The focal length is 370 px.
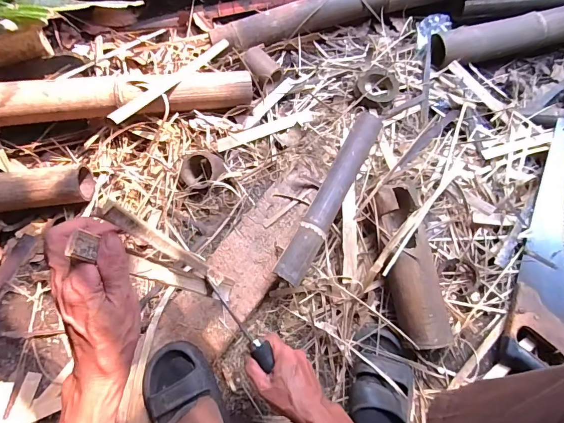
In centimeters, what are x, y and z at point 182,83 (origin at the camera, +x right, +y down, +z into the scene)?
(-20.4, -26.1, 75.3)

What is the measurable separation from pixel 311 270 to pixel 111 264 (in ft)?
1.389

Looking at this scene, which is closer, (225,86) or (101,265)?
(101,265)

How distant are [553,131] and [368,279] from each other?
0.502m

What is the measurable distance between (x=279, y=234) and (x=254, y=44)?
47.2 centimetres

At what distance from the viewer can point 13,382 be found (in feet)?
2.130

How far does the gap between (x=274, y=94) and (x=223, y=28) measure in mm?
195

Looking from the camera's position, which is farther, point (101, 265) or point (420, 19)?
point (420, 19)

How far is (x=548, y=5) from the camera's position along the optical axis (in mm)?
847

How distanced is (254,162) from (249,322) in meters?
0.327

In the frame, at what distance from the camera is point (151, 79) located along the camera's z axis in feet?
2.453

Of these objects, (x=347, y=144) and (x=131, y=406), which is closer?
(x=131, y=406)

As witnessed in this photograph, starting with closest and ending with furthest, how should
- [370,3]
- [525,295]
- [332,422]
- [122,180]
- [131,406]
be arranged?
[332,422] < [131,406] < [525,295] < [122,180] < [370,3]

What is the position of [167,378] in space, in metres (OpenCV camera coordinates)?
(-0.183, 0.267, 0.590)

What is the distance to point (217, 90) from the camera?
767mm

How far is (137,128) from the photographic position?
31.04 inches

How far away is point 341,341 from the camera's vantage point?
25.04 inches

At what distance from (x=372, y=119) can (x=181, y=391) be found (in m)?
0.610

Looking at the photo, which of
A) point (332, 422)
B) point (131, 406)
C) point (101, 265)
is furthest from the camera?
point (131, 406)

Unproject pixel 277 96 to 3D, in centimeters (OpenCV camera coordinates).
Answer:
(-0.9, -25.9, 82.9)

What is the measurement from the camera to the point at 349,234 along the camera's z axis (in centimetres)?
66.6

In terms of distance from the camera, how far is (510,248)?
0.670 metres

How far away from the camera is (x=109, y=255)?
0.300 metres
